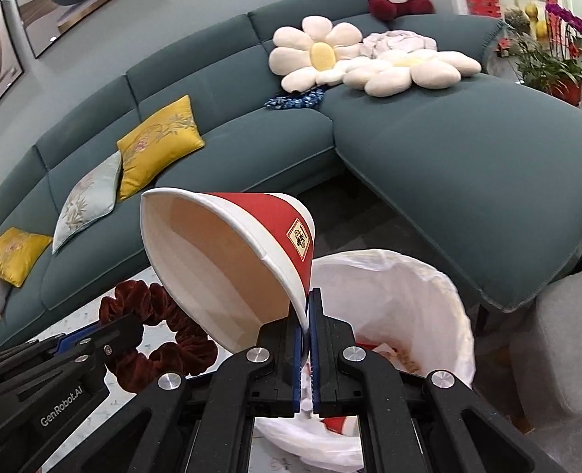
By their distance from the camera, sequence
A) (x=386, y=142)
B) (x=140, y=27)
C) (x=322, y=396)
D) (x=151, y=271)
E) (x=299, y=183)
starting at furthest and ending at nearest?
1. (x=140, y=27)
2. (x=299, y=183)
3. (x=386, y=142)
4. (x=151, y=271)
5. (x=322, y=396)

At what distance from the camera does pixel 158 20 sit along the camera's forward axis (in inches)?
42.99

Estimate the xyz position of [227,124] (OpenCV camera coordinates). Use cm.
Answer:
(-28.3, -49.2, 116.4)

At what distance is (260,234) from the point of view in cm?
9.6

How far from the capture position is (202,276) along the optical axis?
12.8 cm

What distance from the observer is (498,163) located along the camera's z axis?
0.441 m

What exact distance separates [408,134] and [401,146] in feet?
0.151

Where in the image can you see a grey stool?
(579, 342)

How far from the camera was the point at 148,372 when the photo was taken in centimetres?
14.6

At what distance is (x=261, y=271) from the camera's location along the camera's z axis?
128 millimetres

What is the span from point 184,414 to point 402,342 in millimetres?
425

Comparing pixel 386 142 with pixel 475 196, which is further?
pixel 386 142

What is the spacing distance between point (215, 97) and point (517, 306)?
138.2cm

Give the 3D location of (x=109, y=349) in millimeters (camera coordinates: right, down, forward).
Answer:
(-96, 60, 118)

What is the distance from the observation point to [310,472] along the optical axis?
220 millimetres

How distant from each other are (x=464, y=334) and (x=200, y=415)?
0.260 meters

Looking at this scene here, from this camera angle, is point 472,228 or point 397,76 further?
point 397,76

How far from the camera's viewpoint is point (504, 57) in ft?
3.393
